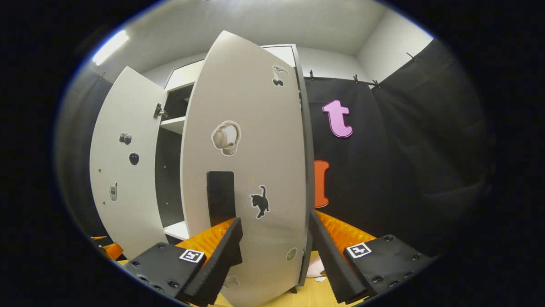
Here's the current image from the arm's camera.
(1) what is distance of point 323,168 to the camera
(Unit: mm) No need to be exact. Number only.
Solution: 795
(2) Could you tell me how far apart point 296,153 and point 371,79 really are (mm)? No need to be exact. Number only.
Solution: 1985
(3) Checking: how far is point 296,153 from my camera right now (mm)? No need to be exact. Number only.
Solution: 303
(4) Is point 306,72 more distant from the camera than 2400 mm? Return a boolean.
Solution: False
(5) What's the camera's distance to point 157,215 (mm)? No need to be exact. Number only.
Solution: 368
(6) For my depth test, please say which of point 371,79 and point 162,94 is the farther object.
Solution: point 371,79
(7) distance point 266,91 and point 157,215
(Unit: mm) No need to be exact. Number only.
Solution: 591
